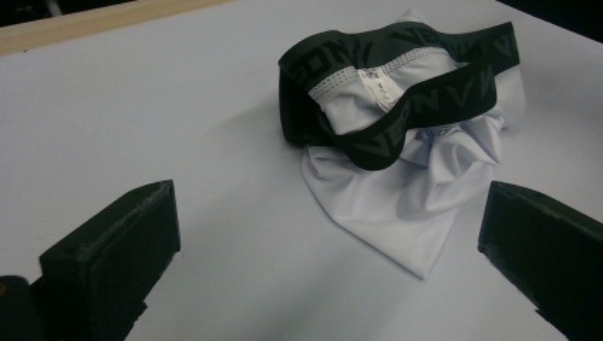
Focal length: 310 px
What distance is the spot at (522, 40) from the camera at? Approximately 41.4cm.
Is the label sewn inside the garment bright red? No, the label is white.
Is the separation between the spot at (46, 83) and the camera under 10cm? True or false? False.
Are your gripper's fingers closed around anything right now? No, my gripper's fingers are apart with nothing held between them.
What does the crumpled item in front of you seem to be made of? It seems to be made of a thin, smooth, stretchy fabric.
